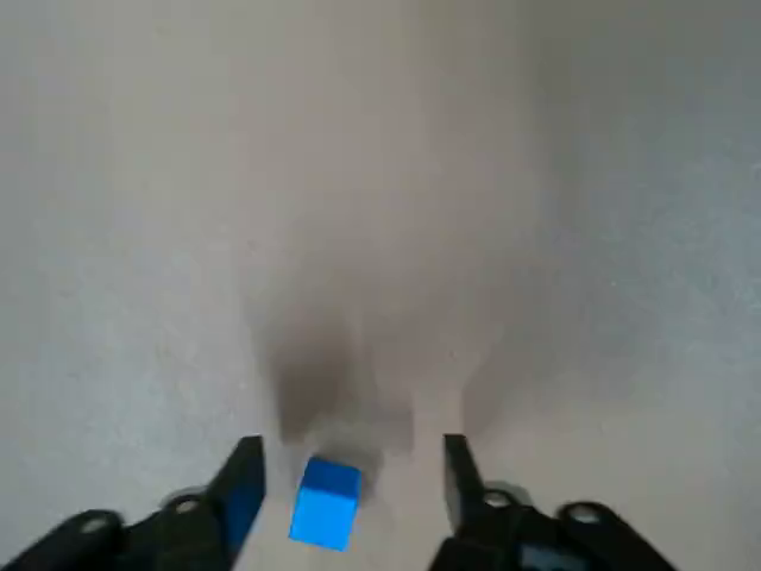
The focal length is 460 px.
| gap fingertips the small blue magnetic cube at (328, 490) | 0.016 metres |
